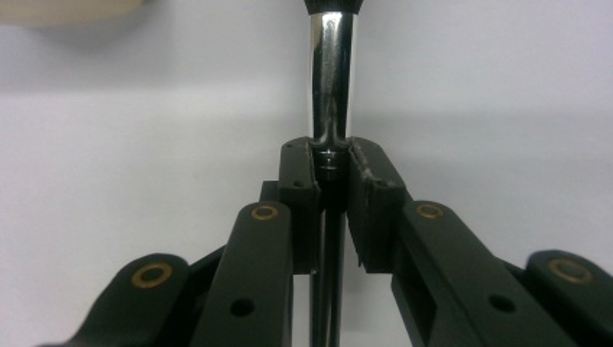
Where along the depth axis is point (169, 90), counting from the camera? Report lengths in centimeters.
approx. 13.2 centimeters
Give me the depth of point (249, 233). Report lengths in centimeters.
approx. 6.5 centimeters
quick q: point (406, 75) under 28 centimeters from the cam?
yes
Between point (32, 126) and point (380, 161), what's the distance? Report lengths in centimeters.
approx. 16.2 centimeters
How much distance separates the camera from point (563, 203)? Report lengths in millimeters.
approx. 114 millimeters
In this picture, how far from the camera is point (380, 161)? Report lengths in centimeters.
approx. 8.5 centimeters
